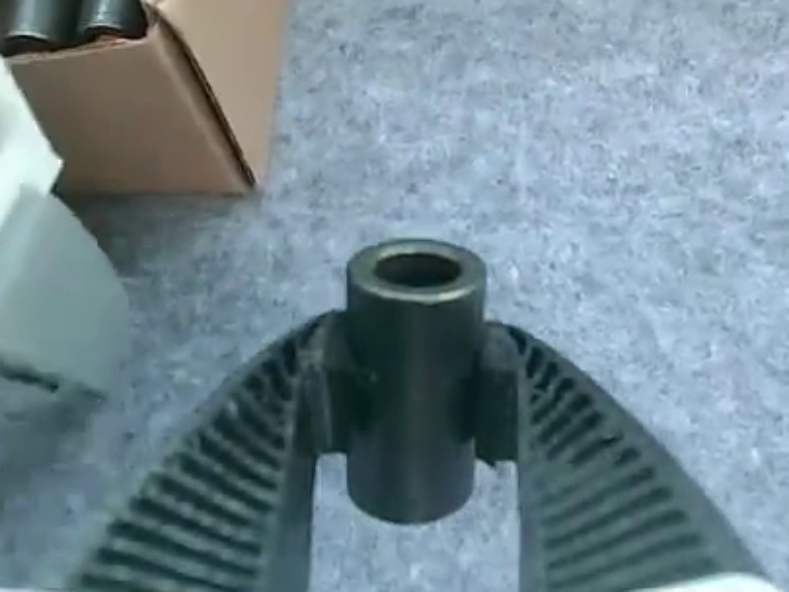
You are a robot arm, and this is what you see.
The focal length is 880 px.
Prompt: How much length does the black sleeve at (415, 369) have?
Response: 40 mm

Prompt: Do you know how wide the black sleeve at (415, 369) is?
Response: 18 mm

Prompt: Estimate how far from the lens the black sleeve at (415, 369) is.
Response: 115 mm

